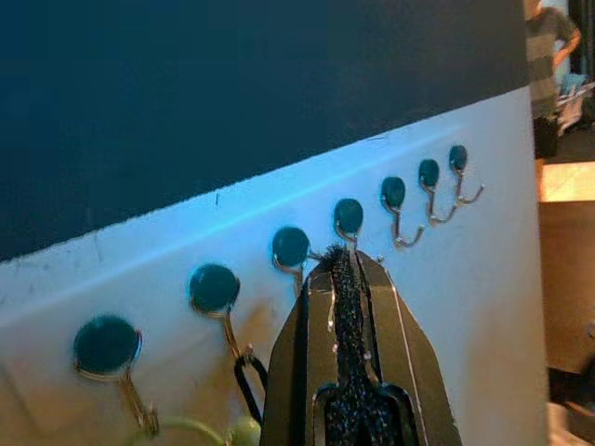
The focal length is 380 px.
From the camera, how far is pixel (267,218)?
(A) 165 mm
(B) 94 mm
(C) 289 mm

(A) 165 mm

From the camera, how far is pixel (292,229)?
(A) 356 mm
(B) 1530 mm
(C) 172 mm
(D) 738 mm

(C) 172 mm

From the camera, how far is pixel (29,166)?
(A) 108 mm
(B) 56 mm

(A) 108 mm

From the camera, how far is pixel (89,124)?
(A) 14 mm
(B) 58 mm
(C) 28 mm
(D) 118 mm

(D) 118 mm

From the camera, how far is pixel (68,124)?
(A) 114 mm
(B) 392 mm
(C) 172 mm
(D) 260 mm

(A) 114 mm

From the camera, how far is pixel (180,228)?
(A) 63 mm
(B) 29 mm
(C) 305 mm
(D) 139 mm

(D) 139 mm

